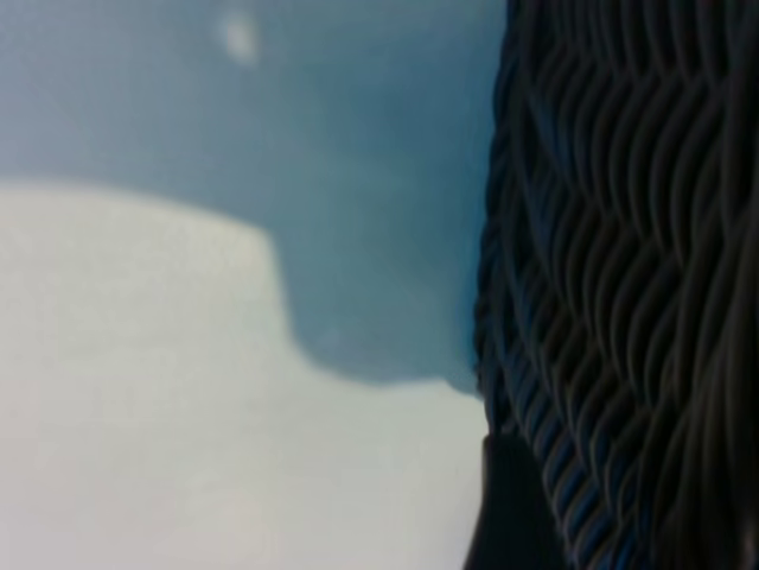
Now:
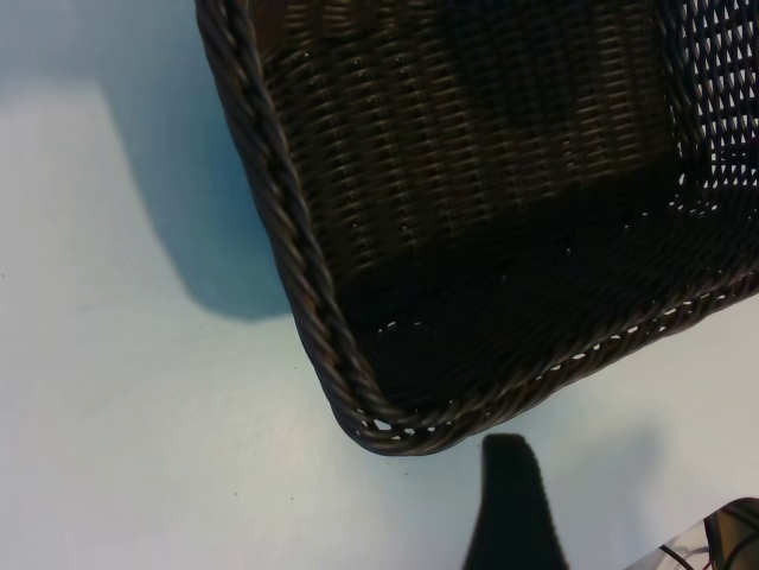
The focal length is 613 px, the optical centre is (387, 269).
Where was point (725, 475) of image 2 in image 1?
out of view
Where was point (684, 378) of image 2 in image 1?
out of view
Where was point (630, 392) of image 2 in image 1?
out of view
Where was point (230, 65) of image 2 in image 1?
moved
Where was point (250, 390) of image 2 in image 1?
out of view
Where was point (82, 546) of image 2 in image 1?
out of view
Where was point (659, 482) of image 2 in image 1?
out of view
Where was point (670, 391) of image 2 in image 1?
out of view
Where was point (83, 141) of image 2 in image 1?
out of view
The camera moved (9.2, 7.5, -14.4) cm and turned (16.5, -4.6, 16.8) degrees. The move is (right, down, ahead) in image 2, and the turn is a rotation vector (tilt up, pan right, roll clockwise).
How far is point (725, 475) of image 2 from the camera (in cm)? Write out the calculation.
In image 1: out of view, so can't triangulate
Estimated depth ≈ 33.8 cm
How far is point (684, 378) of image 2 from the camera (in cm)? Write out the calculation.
In image 1: out of view, so can't triangulate
Estimated depth ≈ 31.0 cm
